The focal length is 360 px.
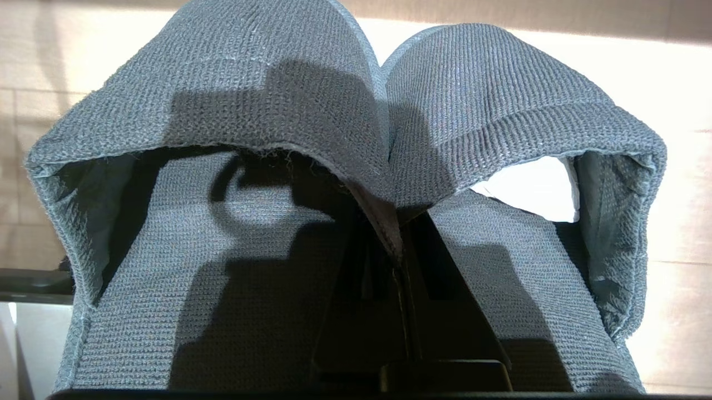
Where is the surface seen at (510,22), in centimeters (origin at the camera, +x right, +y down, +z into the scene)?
(20.4, -23.9, 47.6)

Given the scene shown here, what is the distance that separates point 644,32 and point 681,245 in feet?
1.02

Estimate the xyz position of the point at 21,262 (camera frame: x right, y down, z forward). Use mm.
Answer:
(-500, 92, 527)

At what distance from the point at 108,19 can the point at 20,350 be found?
1.393 ft

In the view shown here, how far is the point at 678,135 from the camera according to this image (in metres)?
0.50

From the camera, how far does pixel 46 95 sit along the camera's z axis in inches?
19.61

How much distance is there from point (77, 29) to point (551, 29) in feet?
2.13

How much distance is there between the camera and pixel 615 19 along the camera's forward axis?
48.2 cm

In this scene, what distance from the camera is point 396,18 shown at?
485 millimetres

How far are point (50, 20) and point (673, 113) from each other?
2.863ft

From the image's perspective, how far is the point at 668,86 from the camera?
493mm

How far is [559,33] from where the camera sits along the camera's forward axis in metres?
0.48

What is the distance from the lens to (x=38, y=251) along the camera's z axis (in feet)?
1.72

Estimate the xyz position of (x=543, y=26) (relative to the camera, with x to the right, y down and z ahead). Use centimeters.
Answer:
(25.3, -23.8, 48.4)

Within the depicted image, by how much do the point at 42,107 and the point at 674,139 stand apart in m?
0.90

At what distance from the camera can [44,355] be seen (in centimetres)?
28.9

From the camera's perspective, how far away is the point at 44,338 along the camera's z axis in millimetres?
286
